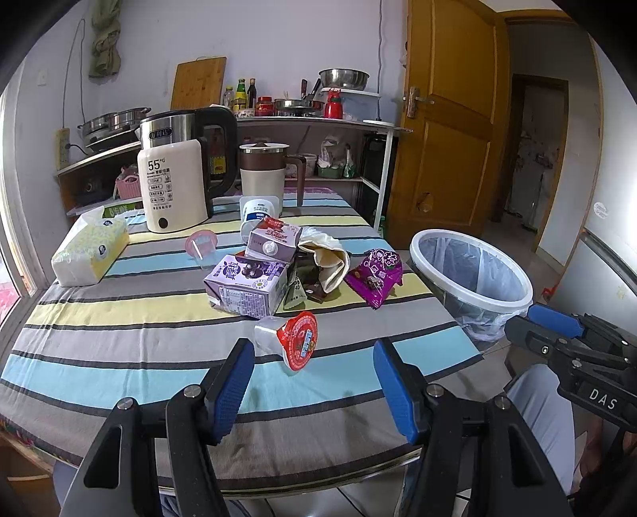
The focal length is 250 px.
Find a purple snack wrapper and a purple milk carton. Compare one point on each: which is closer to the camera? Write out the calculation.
Purple snack wrapper: at (379, 271), depth ≈ 26.4 cm
Purple milk carton: at (246, 286), depth ≈ 21.7 cm
Comparison: 21.7 < 26.4
Answer: purple milk carton
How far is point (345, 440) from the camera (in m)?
0.138
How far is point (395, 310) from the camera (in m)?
0.255
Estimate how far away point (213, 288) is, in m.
0.220
